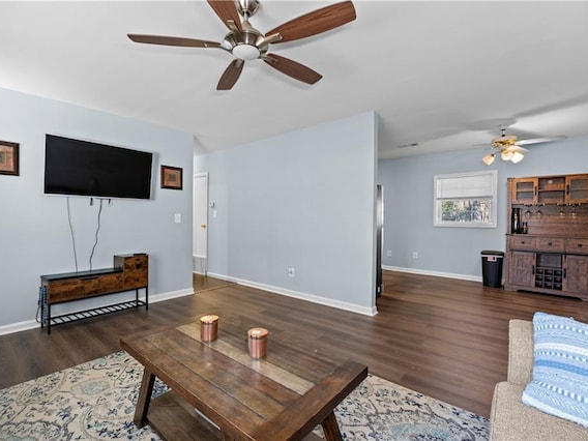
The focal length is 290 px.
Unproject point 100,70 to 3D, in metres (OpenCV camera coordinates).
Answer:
(-1.76, -1.36, 2.59)

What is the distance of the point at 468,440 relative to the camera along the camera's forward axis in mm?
1646

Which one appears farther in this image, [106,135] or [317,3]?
[106,135]

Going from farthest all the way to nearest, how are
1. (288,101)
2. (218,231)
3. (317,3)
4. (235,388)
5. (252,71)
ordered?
(218,231), (288,101), (252,71), (317,3), (235,388)

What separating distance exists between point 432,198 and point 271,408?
602 centimetres

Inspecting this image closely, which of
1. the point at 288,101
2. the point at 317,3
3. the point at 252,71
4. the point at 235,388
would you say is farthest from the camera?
the point at 288,101

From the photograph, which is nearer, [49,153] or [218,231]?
[49,153]

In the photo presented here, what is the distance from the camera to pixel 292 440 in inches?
40.0

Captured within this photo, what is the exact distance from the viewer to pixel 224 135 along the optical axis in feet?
15.3

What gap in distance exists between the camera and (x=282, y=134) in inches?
182

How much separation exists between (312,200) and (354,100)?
149 centimetres

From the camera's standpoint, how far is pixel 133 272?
3.60 metres

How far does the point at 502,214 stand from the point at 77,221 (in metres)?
6.75

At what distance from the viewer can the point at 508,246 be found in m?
5.10

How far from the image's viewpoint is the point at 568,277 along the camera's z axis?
463cm

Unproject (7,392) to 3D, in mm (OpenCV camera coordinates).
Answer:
(-1965, 1181, 1926)

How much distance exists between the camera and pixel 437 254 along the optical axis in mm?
6167

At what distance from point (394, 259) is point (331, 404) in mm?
5914

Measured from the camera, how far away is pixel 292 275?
453cm

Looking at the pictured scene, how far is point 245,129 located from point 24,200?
111 inches

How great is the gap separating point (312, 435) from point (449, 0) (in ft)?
8.66

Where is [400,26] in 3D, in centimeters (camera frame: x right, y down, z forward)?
(73, -134, 204)
